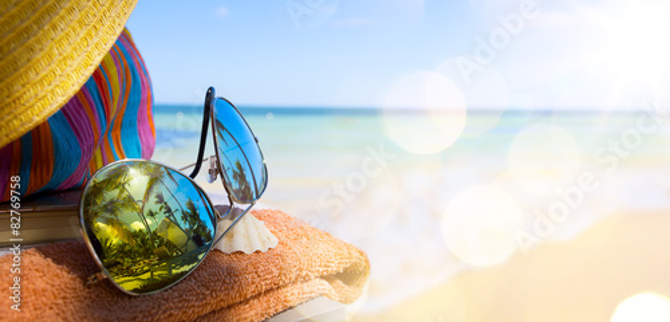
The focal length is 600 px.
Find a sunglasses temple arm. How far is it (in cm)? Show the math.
Position in the image: (204, 130)
Edge pixels: (194, 177), (212, 87)
Apparent span = √((212 - 194)² + (177 - 87)²) = 92 px
Real span ≈ 4.4 cm
Distance = focal length × real span / apparent span = 600 × 4.4 / 92 = 28.7 cm
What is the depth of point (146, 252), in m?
0.24
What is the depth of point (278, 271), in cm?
26.2
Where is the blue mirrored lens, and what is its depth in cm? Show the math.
Position in the image: (237, 153)
Edge pixels: (220, 98), (252, 200)
Apparent span = √((252 - 220)² + (200 - 98)²) = 107 px
Real span ≈ 5.6 cm
Distance = focal length × real span / apparent span = 600 × 5.6 / 107 = 31.4 cm
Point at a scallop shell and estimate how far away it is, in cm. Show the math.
Position in the image: (245, 236)
Edge pixels: (217, 235), (276, 238)
Apparent span = √((276 - 217)² + (238 - 235)²) = 59 px
Real span ≈ 2.7 cm
Distance = focal length × real span / apparent span = 600 × 2.7 / 59 = 27.5 cm
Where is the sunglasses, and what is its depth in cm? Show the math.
Position in the image: (168, 205)
Edge pixels: (90, 278), (253, 136)
Apparent span = √((253 - 90)² + (278 - 136)²) = 216 px
Real span ≈ 8.8 cm
Distance = focal length × real span / apparent span = 600 × 8.8 / 216 = 24.4 cm
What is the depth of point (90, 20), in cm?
24.8
